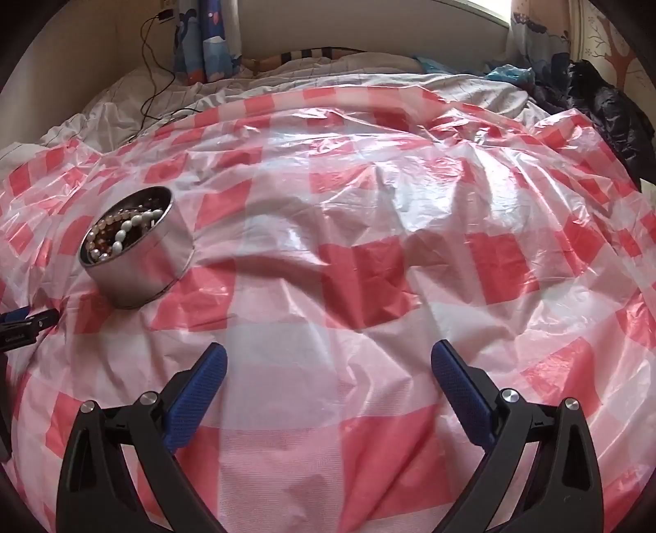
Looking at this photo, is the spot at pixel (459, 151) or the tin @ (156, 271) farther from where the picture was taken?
the spot at pixel (459, 151)
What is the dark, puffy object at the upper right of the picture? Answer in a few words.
Seemingly a black puffer jacket
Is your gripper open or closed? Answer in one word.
Open
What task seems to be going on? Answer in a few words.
Possibly picking up a container of beads
